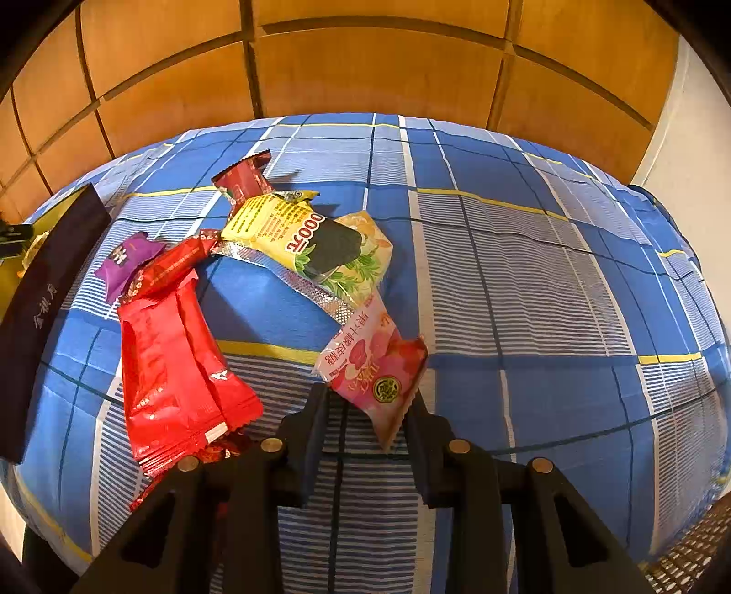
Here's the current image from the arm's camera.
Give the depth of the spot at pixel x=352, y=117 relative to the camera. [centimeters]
I'd say 32.1 cm.
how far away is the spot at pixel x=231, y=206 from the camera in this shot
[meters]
Roughly 0.202 m from the viewpoint.
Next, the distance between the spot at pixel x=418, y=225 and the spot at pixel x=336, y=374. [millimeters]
roughly 133 mm
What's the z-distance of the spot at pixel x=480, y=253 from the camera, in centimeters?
18.2 cm, roughly.
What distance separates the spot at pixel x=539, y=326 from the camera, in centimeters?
14.9 cm or so.
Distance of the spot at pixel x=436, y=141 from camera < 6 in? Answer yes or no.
no
